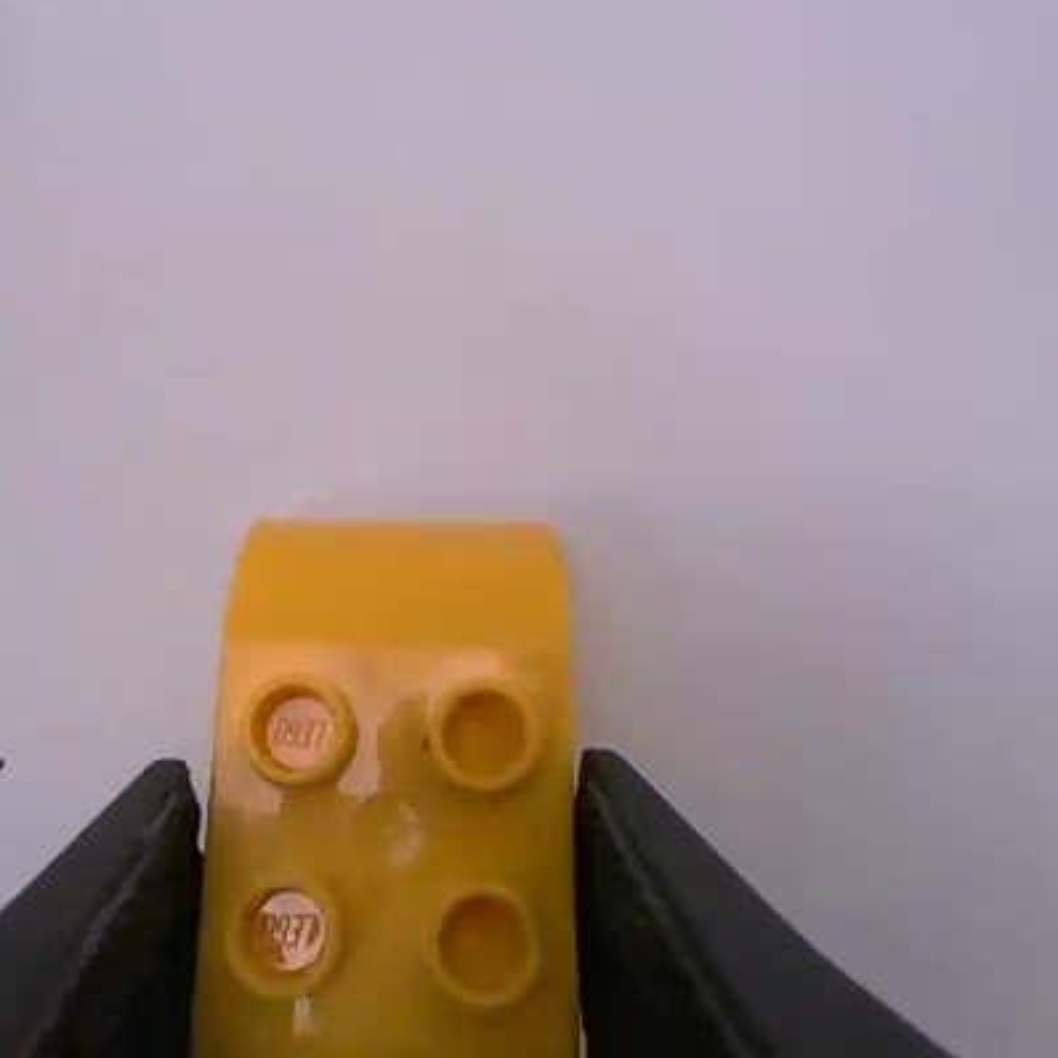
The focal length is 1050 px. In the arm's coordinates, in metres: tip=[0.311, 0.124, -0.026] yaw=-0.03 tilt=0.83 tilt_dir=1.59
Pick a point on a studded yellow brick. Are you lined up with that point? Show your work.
Studded yellow brick: pixel (392, 822)
Going straight down, the gripper lands at: (388, 814)
Gap right in the picture ≈ 0.001 m
Gap up in the picture ≈ -0.001 m
Picture right, in the arm's axes = (cos(yaw), sin(yaw)) = (cos(-0.03), sin(-0.03)) = (1.000, -0.030)
Picture up, in the arm's axes = (-sin(yaw), cos(yaw)) = (0.030, 1.000)
Move = gap right × picture right + gap up × picture up = 0.001 × (1.000, -0.030) + (-0.001) × (0.030, 1.000) = (0.001, -0.001) m
New position = tip + move = (0.311, 0.124) + (0.001, -0.001) = (0.312, 0.123) m
Length of the move = √(0.001² + (-0.001)²) = 0.001 m
Lined up (within 0.02 m)? 0.001 < 0.02, so yes
